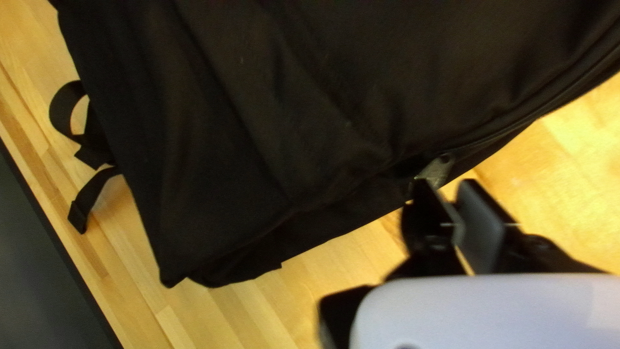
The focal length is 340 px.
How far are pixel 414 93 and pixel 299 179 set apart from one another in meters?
0.074

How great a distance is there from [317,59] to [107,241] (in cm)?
35.7

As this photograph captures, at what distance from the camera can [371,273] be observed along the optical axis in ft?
0.988

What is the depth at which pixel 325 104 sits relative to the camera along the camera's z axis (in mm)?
179

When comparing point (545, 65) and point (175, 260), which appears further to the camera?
point (175, 260)

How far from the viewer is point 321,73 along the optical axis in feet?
0.594

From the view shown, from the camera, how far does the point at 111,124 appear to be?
26.7 cm

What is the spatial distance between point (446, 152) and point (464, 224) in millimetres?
50

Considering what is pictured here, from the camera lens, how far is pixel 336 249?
1.016ft

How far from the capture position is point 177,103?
21.7 centimetres

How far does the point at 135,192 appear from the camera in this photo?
26.5cm

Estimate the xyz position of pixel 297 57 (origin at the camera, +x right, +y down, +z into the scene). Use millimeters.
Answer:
(-6, -67, 183)

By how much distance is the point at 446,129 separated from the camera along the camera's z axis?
0.549 ft

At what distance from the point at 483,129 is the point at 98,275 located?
0.444 metres

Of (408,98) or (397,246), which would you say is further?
(397,246)

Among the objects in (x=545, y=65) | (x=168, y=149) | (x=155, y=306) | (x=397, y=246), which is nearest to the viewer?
(x=545, y=65)

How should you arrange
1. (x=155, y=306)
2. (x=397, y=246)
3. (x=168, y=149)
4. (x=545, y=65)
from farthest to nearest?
(x=155, y=306)
(x=397, y=246)
(x=168, y=149)
(x=545, y=65)

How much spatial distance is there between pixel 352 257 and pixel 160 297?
23.0 centimetres

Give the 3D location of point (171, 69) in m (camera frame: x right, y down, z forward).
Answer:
(-0.087, -0.071, 0.215)

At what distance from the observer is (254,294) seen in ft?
1.125

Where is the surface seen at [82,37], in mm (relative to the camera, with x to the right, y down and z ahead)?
(-180, -115, 270)

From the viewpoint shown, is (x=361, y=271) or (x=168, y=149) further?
(x=361, y=271)

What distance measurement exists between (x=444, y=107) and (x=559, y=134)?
13.6 cm
